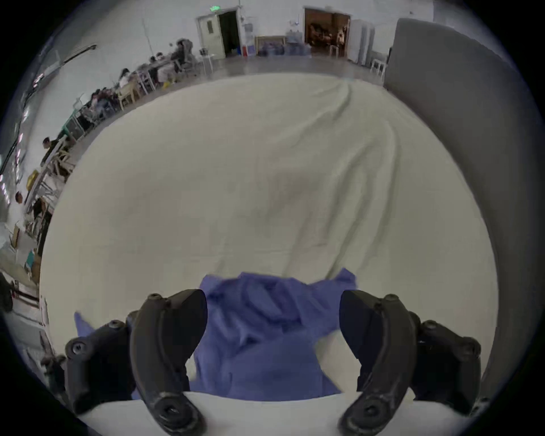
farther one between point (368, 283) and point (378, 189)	Point (378, 189)
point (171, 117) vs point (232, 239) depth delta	0.211 metres
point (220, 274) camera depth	0.188 metres
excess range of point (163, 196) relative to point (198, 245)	0.045 metres
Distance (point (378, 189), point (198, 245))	0.297 metres
